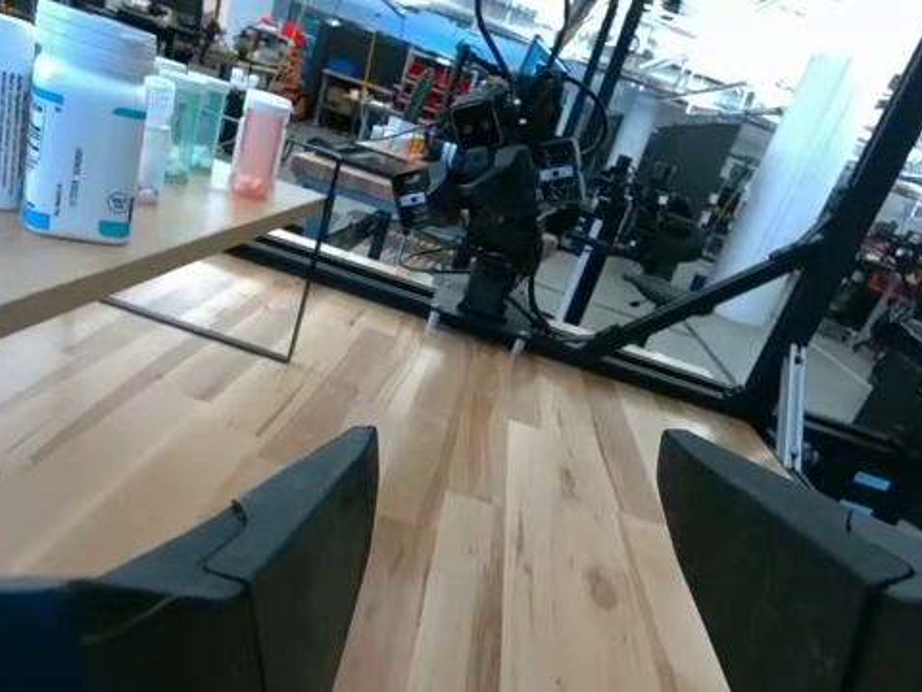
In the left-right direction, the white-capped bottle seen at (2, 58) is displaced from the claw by 187 millimeters left.
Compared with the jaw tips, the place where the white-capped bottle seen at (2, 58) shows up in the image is higher.
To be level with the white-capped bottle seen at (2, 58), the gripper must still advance 157 millimeters.
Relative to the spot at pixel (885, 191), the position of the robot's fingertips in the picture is lower.
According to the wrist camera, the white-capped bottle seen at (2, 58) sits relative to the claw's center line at 80 millimeters up.
